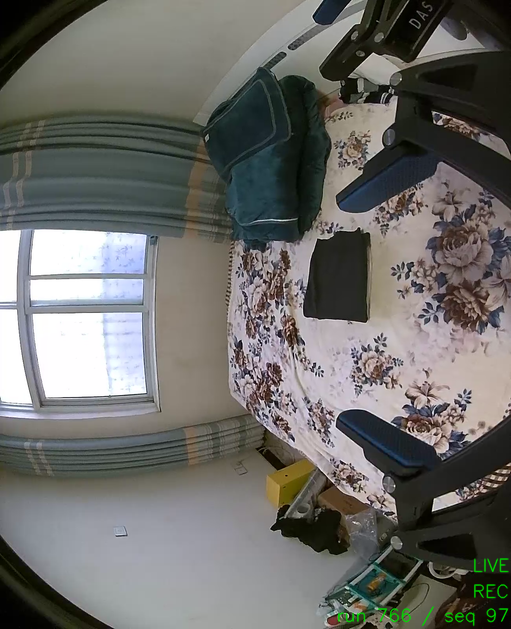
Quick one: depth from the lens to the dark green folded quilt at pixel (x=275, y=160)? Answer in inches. Maybe 31.6 inches.
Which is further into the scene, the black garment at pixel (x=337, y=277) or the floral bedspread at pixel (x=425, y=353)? The black garment is the more distant one.
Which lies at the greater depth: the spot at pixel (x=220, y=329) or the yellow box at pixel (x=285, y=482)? The spot at pixel (x=220, y=329) is more distant.
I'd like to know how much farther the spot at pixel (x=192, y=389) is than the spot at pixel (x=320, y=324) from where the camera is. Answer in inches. It's 33.1 inches farther away.
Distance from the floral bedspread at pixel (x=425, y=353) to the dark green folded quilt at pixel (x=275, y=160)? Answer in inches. About 33.9 inches apart.
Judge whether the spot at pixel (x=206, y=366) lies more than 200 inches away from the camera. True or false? False.
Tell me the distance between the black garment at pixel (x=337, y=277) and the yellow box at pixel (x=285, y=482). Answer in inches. I'd say 56.7 inches.
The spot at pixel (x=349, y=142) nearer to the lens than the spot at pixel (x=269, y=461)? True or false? True.
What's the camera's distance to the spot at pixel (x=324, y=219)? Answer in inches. Roughly 35.9 inches.
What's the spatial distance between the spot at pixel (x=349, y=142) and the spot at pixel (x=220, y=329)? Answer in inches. About 60.5 inches.
